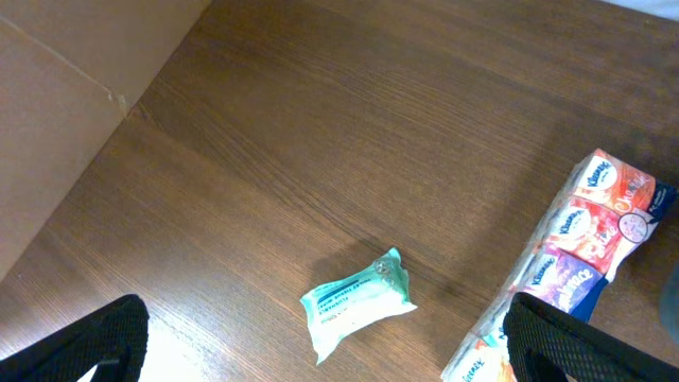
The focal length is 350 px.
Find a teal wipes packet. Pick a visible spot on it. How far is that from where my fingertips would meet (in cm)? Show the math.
Where the fingertips would meet: pixel (337, 313), depth ≈ 9.5 cm
Teal wipes packet: pixel (352, 301), depth ≈ 33.8 cm
Ahead = object depth - fingertip depth = 33.8 - 9.5 = 24.3 cm
Right of the fingertips ≈ 1.3 cm
Down from the fingertips ≈ 7.4 cm
Distance = sqrt(ahead^2 + right^2 + down^2) = sqrt(24.3^2 + 1.3^2 + 7.4^2) = 25.4 cm
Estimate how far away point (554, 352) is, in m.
0.065
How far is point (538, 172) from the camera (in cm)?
38.5
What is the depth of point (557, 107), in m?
0.402
